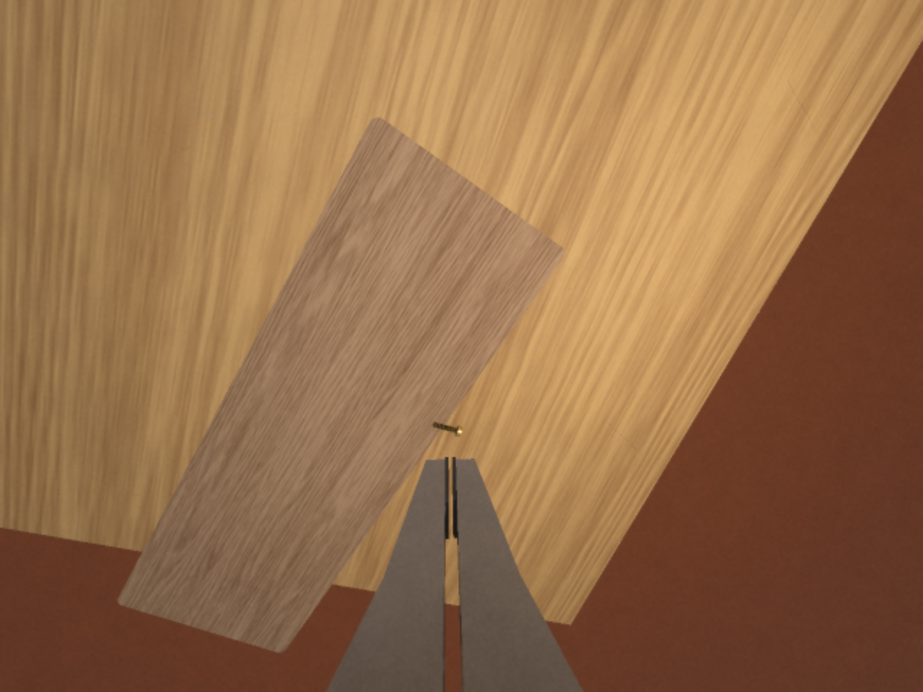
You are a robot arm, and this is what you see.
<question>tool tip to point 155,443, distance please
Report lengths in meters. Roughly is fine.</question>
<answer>The fingertips are 0.43 meters from point 155,443.</answer>
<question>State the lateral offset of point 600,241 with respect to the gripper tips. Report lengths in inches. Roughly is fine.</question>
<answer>6 inches right, roughly.</answer>
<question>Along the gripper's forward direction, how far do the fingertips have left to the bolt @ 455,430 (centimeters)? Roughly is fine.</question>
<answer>Roughly 28 centimeters.</answer>
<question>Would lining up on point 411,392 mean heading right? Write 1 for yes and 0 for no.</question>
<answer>0</answer>
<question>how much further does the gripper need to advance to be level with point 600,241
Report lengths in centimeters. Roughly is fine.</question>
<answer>That'd be 29 centimeters.</answer>
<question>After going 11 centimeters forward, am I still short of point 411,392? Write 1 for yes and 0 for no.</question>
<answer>1</answer>
